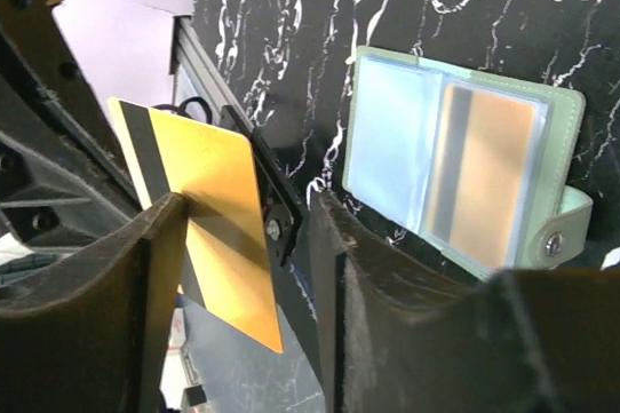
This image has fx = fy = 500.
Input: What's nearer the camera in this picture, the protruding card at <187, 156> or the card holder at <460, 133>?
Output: the protruding card
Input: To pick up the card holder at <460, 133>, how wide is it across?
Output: about 10.1 centimeters
